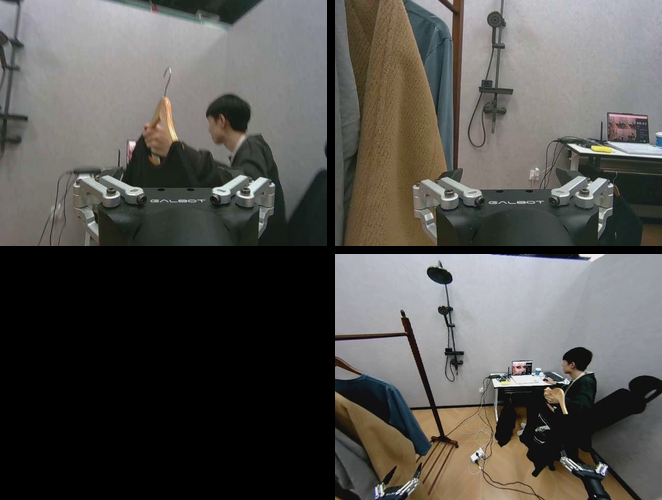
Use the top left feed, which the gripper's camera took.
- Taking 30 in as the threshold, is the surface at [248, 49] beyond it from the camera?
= Yes
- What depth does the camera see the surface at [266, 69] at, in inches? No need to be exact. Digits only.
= 59
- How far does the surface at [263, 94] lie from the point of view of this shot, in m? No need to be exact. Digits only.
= 1.50
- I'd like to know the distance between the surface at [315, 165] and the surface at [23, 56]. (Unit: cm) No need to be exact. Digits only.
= 210
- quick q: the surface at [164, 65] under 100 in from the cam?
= Yes
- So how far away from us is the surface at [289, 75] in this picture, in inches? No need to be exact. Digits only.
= 51
